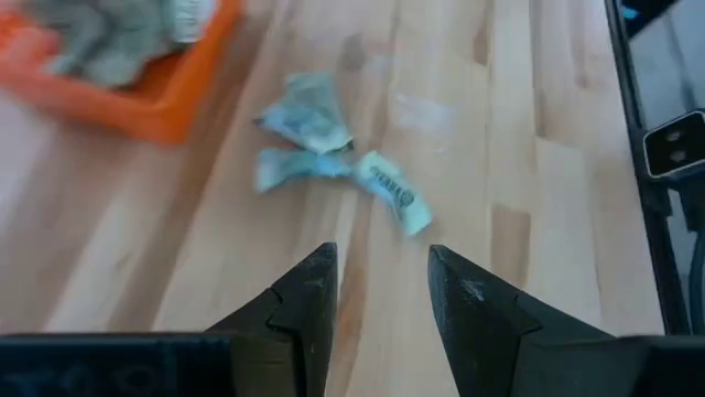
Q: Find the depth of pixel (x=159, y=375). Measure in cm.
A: Around 3.6cm.
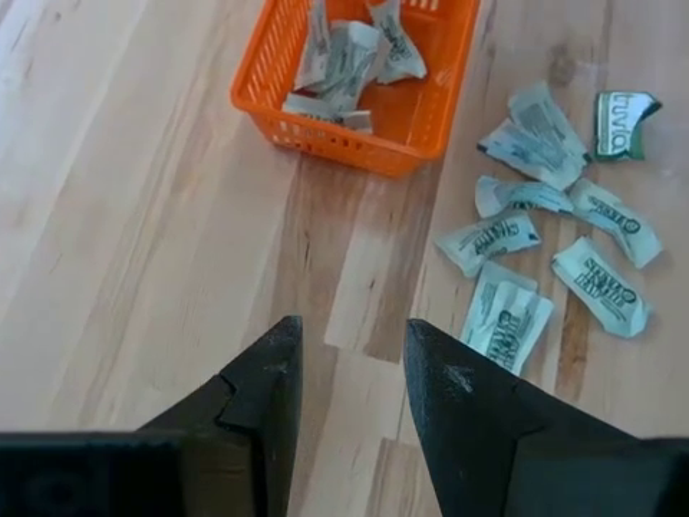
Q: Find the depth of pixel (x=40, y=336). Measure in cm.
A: Around 24.6cm.
